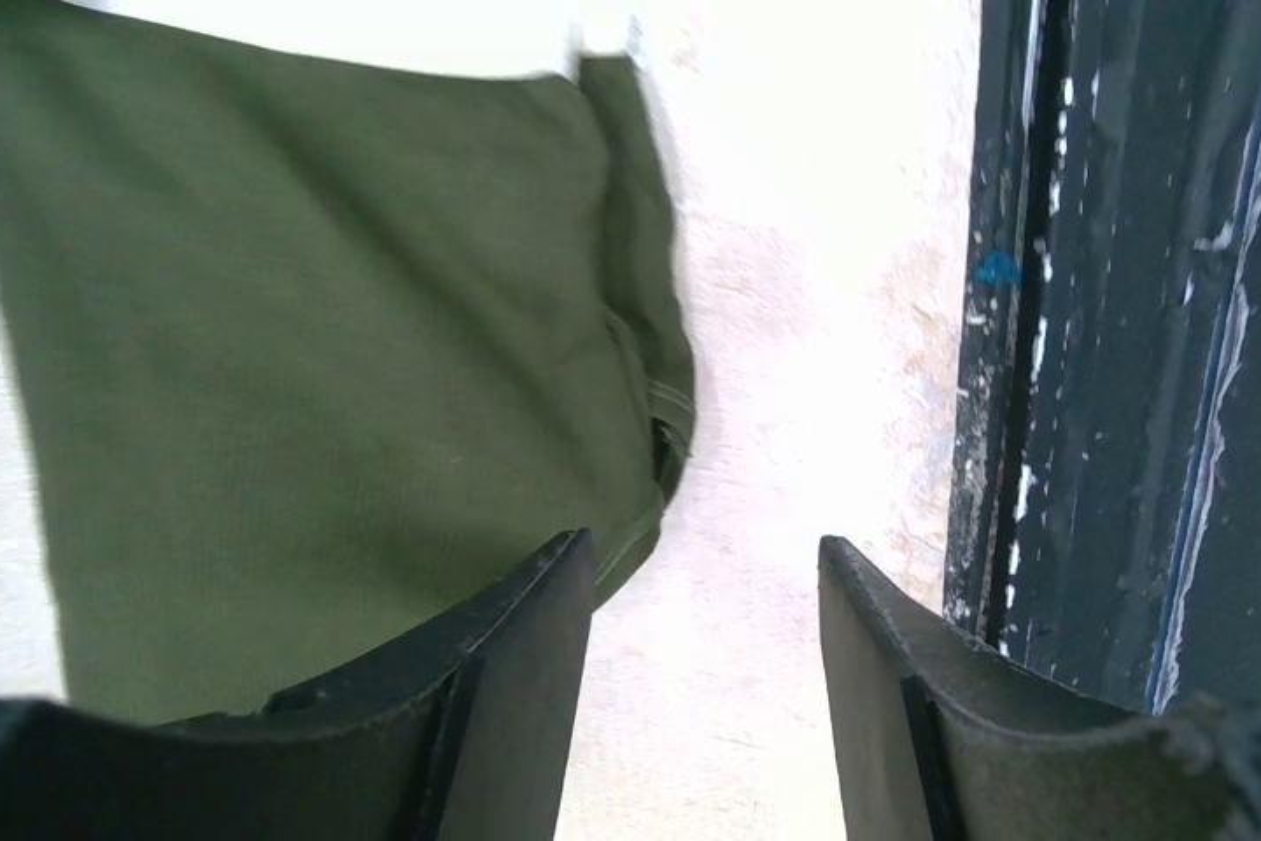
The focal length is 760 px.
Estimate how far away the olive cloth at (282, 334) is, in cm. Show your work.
Actual size ≈ 15.5 cm
Opposite edges: (17, 369), (672, 284)
Size in pixels = √((672 - 17)² + (369 - 284)²) = 660 px
Depth = focal length × actual size / size in pixels = 760 × 15.5 / 660 = 17.8 cm
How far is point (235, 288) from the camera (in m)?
0.179
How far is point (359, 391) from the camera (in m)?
0.190
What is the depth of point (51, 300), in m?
0.171
